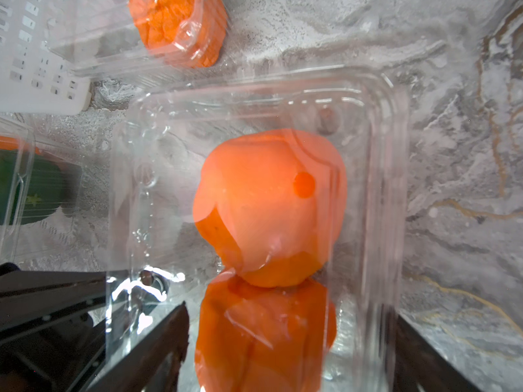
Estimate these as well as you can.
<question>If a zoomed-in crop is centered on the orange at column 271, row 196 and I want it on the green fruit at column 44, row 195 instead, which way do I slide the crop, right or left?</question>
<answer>left</answer>
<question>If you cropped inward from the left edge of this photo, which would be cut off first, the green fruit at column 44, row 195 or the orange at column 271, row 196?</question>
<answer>the green fruit</answer>
